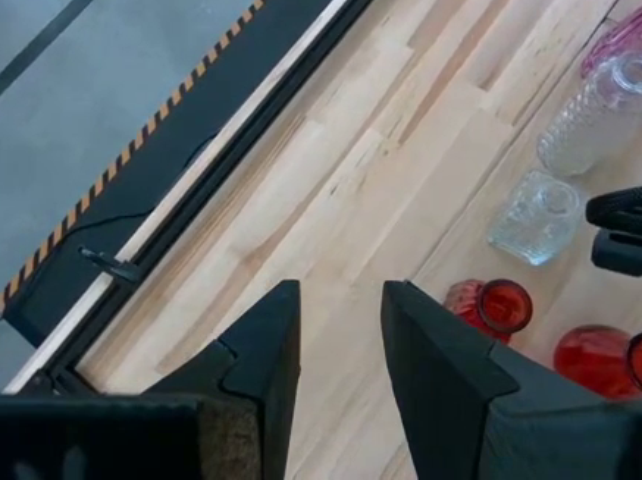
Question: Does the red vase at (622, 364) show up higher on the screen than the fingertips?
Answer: no

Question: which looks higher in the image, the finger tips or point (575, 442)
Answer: the finger tips

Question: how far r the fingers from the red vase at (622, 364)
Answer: 30.2 centimetres

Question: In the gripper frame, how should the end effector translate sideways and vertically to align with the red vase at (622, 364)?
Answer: right: 20.4 centimetres, then down: 14.5 centimetres

